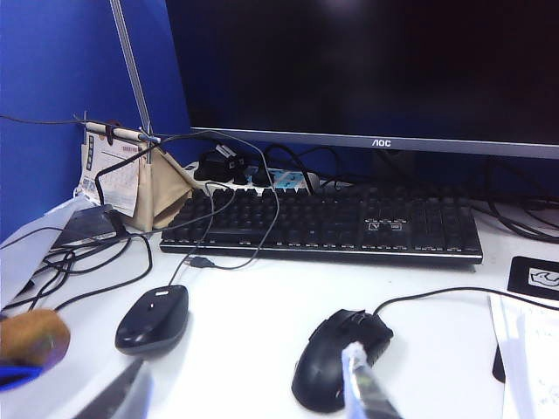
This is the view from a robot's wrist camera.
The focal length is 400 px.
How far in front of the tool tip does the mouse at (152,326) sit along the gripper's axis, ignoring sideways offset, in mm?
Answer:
Close to 209 millimeters.
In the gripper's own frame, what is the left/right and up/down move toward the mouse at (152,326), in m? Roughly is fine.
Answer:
The gripper should go 0.13 meters left and 0.22 meters down.
